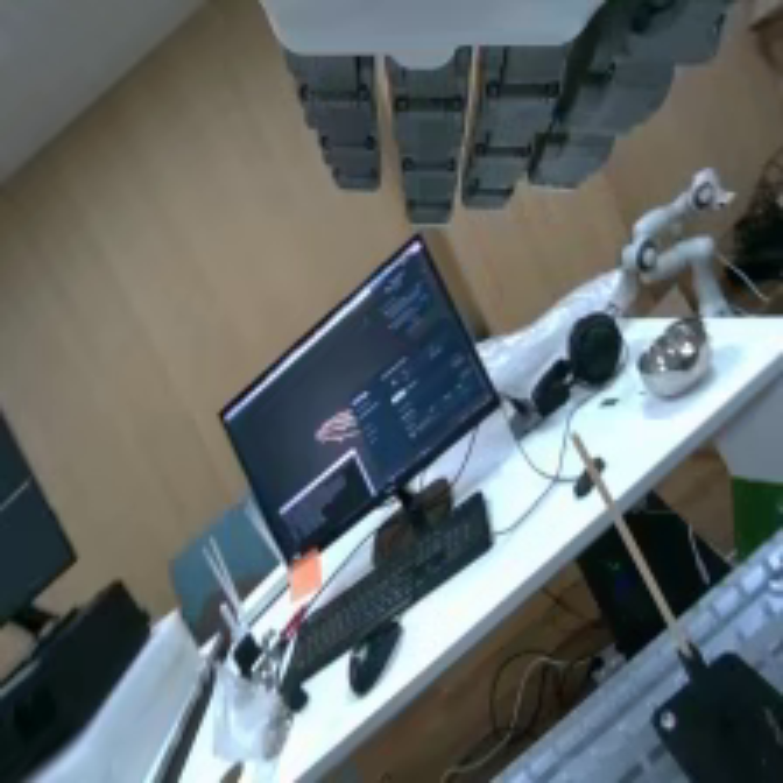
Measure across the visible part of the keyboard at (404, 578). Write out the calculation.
Actual size: about 44.6 cm
Edges: (289, 665), (487, 516)
Size in pixels = sqrt((487 - 289)^2 + (665 - 516)^2) = 248 px
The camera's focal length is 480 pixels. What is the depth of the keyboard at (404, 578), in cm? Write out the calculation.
Depth = focal length * actual size / size in pixels = 480 * 44.6 / 248 = 86.3 cm
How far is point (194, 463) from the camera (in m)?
2.87
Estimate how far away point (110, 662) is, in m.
1.06
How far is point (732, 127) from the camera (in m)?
2.77
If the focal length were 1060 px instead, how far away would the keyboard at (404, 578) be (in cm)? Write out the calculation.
Depth = focal length * actual size / size in pixels = 1060 * 44.6 / 248 = 190.6 cm
